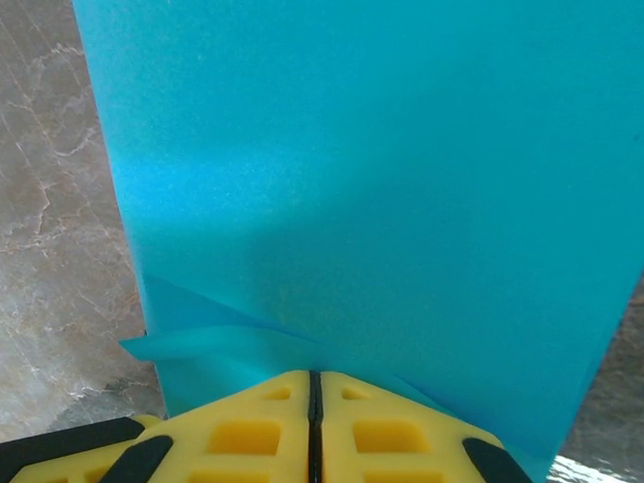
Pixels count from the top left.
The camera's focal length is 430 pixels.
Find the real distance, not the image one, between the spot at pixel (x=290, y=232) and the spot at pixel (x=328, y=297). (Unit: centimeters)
1.4 cm.
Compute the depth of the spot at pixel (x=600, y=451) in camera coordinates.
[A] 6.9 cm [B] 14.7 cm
A
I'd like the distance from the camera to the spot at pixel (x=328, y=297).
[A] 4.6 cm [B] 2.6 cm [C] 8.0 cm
C
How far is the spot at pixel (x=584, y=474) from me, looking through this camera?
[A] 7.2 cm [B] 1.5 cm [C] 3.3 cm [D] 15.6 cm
A
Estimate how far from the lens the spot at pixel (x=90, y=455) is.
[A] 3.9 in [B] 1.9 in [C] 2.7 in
A
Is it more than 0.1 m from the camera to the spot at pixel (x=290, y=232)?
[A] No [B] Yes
A
